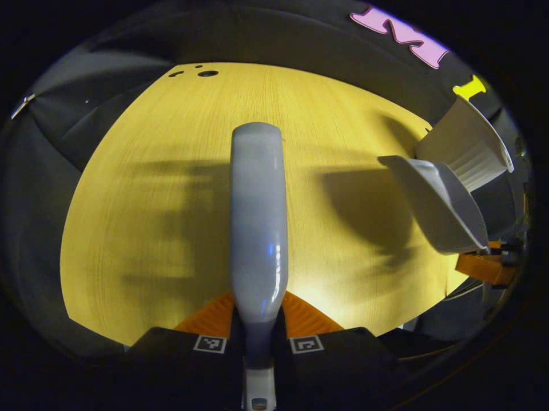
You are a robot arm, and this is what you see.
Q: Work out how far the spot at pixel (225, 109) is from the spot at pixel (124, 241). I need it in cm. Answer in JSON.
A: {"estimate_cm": 29.0}
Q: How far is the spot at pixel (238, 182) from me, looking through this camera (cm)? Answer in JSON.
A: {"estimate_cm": 11.1}
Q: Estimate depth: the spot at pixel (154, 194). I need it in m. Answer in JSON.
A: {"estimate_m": 0.192}
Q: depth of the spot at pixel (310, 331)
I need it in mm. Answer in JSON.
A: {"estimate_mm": 77}
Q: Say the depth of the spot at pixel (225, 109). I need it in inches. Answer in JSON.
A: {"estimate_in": 11.1}
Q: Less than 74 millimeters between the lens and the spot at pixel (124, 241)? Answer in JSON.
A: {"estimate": false}
